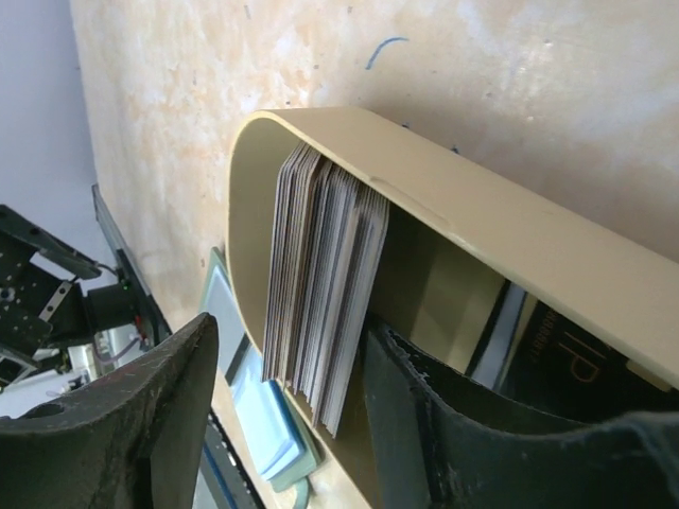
I want to know how far the surface at column 677, row 161 is from the camera. [meters] Answer in JSON.

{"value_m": 0.098}

which is nearer, the surface at column 122, row 93 or the surface at column 555, row 37
Answer in JSON.

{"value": "surface at column 555, row 37"}

How much more remote from the camera is the surface at column 68, row 333 than the surface at column 537, row 366 in meters? Answer in JSON.

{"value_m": 0.443}

So how far is the surface at column 122, row 93 from the surface at column 677, row 122 in meters? Answer in JSON.

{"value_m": 0.515}

Which is nearer to us in this shot, the surface at column 83, row 24 or the surface at column 677, row 122? Answer in JSON.

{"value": "surface at column 677, row 122"}

